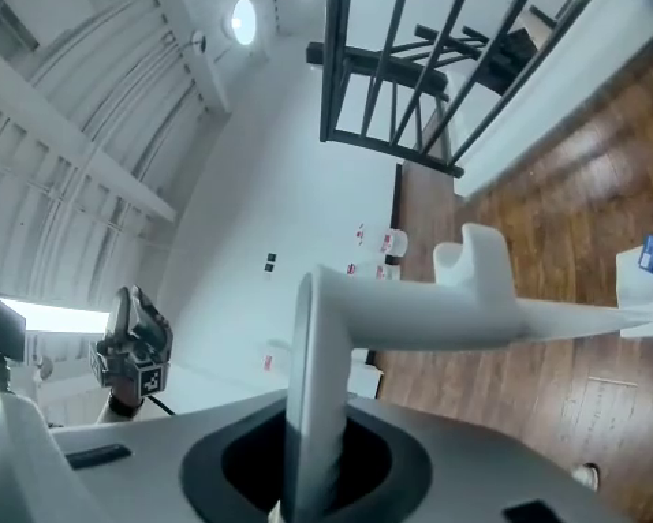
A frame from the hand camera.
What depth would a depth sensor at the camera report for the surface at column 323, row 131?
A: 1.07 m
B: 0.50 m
A
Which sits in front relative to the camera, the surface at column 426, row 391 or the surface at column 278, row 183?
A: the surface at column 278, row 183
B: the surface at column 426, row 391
B
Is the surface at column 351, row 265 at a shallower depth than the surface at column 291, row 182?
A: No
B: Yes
B
